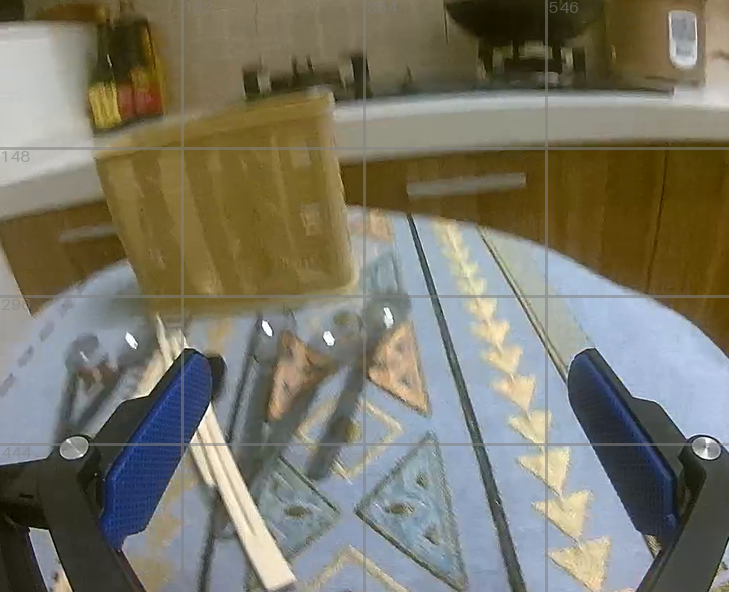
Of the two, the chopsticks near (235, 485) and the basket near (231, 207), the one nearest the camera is the chopsticks.
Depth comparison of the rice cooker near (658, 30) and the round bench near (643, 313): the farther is the rice cooker.
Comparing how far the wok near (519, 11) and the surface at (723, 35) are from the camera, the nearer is the wok near (519, 11).
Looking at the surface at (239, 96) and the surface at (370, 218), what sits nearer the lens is the surface at (370, 218).
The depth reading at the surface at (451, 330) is 28.8 cm.
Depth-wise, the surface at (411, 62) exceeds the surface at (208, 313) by 58.6 cm.
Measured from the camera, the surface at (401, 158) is 46.8 cm away.
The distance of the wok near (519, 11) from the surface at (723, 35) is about 95.2 cm.
